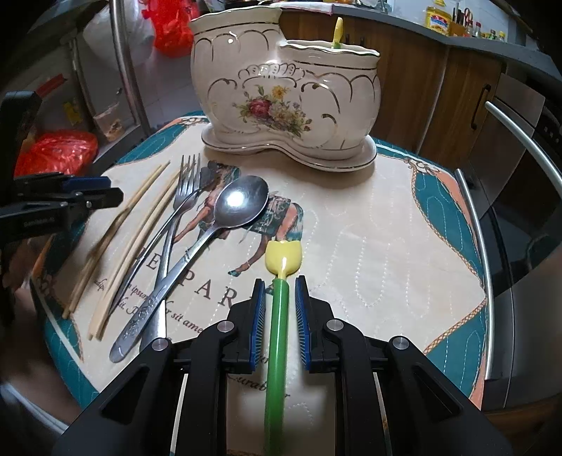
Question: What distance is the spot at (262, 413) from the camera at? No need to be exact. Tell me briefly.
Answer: The distance between the lens and the spot at (262, 413) is 3 in.

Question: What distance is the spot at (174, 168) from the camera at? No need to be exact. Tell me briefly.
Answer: The distance between the lens and the spot at (174, 168) is 8 in.

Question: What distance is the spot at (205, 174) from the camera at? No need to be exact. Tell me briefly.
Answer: The distance between the lens and the spot at (205, 174) is 8 in.

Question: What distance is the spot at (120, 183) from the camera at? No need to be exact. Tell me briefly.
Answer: The distance between the lens and the spot at (120, 183) is 8 in.

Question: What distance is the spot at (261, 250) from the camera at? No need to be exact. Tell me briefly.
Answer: The distance between the lens and the spot at (261, 250) is 6 in.

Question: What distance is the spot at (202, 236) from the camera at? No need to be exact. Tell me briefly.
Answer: The distance between the lens and the spot at (202, 236) is 6 in.

